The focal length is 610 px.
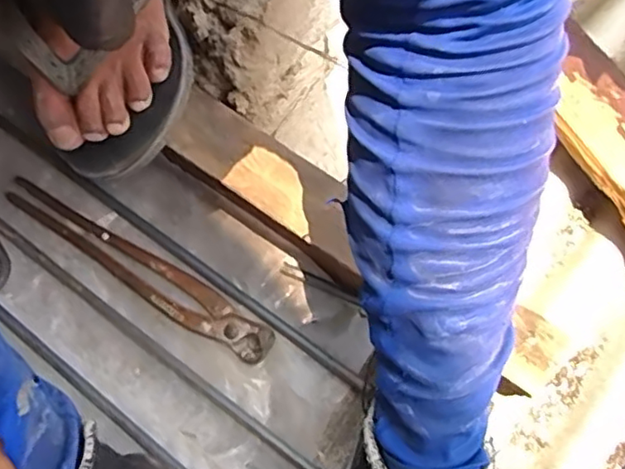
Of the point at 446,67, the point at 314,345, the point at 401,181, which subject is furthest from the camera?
the point at 314,345

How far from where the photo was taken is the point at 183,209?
1.597ft

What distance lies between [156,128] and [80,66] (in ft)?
0.20

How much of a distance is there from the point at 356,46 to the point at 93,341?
310 millimetres

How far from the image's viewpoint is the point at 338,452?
1.382 feet

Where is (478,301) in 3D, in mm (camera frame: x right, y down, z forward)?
(71, 28, 259)

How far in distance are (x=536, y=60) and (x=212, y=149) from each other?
0.839 ft

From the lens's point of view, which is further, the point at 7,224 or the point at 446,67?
the point at 7,224

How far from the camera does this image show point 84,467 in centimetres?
28.4

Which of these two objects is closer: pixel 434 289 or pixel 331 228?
pixel 434 289

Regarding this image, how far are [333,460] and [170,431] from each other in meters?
0.11

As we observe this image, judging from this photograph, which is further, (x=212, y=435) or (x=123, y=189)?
(x=123, y=189)

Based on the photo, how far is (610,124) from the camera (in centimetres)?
56.1

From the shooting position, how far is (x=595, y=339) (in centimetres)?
53.6

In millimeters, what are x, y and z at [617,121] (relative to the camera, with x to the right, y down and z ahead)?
(281, -104, 562)

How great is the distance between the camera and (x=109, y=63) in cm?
40.8

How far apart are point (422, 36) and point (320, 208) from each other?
19.3 cm

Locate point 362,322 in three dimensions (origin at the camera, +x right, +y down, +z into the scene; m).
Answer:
(0.038, 0.066, 0.453)

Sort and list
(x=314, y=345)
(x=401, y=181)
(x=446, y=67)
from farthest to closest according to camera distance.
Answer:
(x=314, y=345)
(x=401, y=181)
(x=446, y=67)

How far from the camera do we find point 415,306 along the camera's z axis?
26.4 cm

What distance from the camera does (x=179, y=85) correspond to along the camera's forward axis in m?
0.43

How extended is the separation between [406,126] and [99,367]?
31.3 centimetres

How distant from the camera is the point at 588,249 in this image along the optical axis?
1.889 feet
